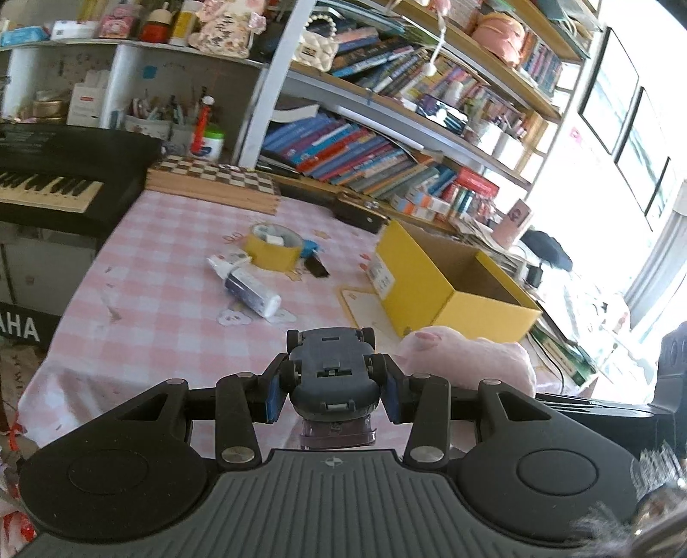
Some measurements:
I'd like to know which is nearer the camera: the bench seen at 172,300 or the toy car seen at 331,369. toy car
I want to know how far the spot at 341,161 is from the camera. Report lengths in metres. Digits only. 0.853
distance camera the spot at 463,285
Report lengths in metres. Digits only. 0.647
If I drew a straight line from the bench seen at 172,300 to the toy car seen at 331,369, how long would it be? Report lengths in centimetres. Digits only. 29.1
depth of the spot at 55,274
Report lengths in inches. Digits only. 30.0
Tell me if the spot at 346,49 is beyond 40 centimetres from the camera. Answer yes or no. Yes.
